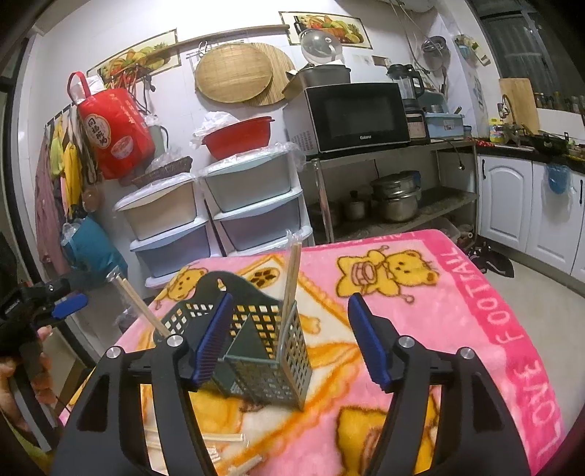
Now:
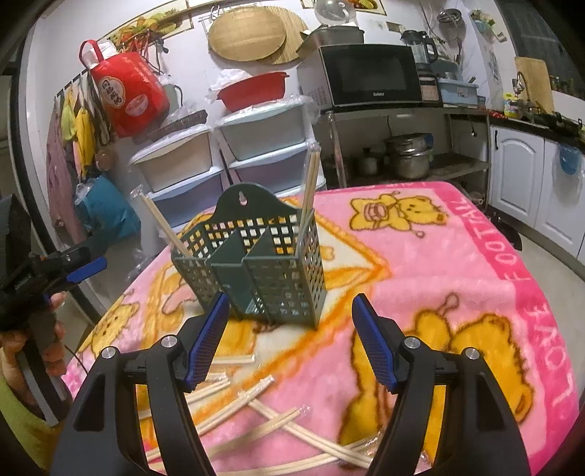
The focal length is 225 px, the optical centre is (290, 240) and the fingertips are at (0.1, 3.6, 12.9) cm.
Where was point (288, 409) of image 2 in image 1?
out of view
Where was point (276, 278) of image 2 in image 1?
[258, 373]
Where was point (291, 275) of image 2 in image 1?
[273, 373]
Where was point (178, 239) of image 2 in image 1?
[158, 321]
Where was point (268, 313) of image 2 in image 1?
[253, 395]
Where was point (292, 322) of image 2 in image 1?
[277, 403]
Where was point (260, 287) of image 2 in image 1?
[244, 377]
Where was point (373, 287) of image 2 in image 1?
[360, 367]
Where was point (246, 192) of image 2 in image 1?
[224, 279]
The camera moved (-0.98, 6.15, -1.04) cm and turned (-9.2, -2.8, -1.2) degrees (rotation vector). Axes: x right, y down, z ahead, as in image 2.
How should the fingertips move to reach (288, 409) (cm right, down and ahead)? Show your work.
In image 1: out of view, so can't triangulate
Estimated depth ≈ 17.1 cm
Right of the camera ≈ -0.1 cm
Down from the camera ≈ 16.1 cm
From the fingertips = (right, down, depth) - fingertips = (-0.1, 16.1, 17.1) - (0.1, 3.6, 12.9) = (-0.2, 12.5, 4.2) cm
Between the fingers? no
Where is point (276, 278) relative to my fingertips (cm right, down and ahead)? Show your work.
In image 1: (258, 373)
Lens distortion: too large to triangulate
Estimated depth ≈ 22.5 cm
Right of the camera = (x - centre x) * depth / focal length = (276 - 290) * 22.5 / 225 = -1.4 cm
Down from the camera = (y - centre y) * depth / focal length = (278 - 240) * 22.5 / 225 = 3.8 cm
From the fingertips = (right, down, depth) - fingertips = (-1.4, 3.8, 22.5) - (0.1, 3.6, 12.9) = (-1.5, 0.2, 9.6) cm
Between the fingers? no
